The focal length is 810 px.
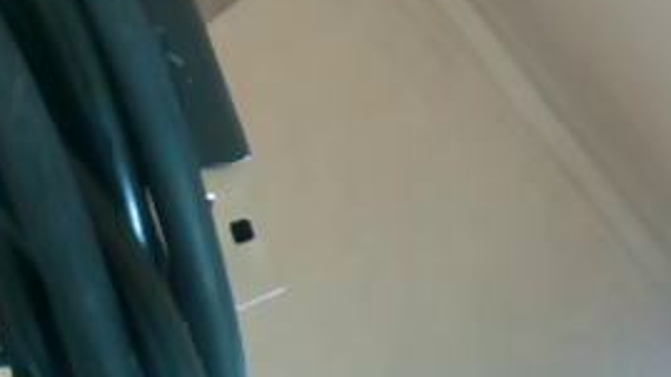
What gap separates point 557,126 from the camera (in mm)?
973

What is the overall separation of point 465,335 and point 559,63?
308 millimetres

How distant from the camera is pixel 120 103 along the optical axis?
0.07 metres

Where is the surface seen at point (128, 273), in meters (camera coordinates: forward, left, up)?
(0.074, 0.019, -0.008)

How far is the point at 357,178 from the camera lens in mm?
932

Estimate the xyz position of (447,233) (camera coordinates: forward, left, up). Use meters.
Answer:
(0.944, -0.121, -0.052)

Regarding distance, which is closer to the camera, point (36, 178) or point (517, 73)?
point (36, 178)

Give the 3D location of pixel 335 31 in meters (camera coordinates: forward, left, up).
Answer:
(0.944, 0.004, 0.176)

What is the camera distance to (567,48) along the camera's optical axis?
88.0cm

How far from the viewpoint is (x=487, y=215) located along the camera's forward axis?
952 millimetres

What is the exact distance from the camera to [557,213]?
96.3cm

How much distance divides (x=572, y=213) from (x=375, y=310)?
24.6 cm

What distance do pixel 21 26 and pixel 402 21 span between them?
2.970ft

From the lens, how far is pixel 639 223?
3.197ft

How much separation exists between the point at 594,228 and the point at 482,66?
0.22 m

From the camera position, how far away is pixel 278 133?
92.1 centimetres

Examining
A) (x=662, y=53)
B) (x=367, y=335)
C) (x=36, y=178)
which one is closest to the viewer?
(x=36, y=178)

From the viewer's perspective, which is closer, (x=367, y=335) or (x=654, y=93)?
(x=654, y=93)

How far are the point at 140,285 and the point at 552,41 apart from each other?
0.87 meters

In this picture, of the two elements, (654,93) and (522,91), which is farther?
(522,91)

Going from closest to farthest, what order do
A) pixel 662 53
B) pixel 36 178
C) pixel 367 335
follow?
pixel 36 178 → pixel 662 53 → pixel 367 335

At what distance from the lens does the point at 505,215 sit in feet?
3.13

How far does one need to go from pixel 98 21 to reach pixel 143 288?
0.03m
